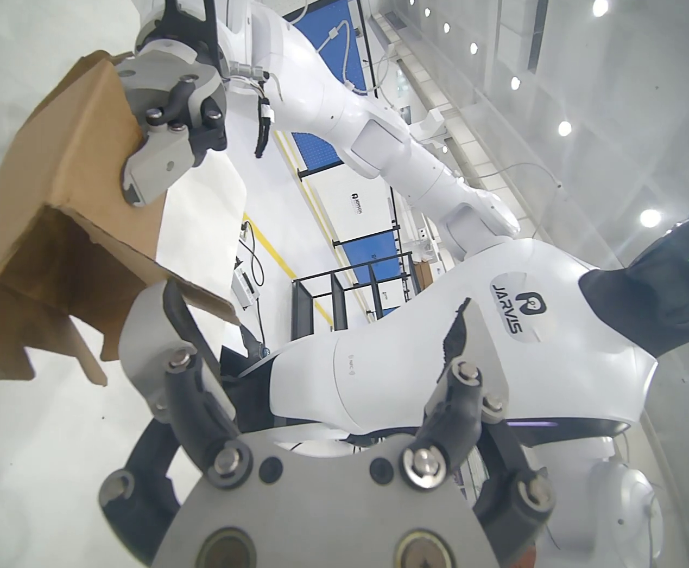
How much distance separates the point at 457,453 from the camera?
0.06 m

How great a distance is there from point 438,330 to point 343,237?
3755mm

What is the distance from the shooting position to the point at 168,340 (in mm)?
83

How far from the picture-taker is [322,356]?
537mm

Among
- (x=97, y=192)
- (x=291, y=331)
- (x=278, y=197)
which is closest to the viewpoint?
(x=97, y=192)

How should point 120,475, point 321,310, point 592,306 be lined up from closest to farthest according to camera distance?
point 120,475 → point 592,306 → point 321,310

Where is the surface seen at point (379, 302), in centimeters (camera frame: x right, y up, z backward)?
(29.1, -15.3, -217.7)

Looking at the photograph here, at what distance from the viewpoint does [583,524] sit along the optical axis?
0.860 feet

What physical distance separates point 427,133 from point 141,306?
19.986 feet

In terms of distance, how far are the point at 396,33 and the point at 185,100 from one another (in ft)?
23.39

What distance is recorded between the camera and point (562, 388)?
298mm

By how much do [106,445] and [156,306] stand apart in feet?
0.86

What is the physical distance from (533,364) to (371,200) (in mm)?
3549

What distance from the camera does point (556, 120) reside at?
3.37m

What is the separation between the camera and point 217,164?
0.56 meters

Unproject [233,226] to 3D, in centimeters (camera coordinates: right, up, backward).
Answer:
(-25.2, 13.1, -57.9)

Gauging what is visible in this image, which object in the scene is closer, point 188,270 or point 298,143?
point 188,270

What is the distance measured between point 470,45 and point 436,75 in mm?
964

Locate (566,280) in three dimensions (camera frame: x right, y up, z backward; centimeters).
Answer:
(29.6, 0.5, -34.8)

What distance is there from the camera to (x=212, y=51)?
0.18 meters

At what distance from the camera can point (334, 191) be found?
353.2 cm

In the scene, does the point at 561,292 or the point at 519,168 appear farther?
the point at 519,168

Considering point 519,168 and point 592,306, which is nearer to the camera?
point 592,306
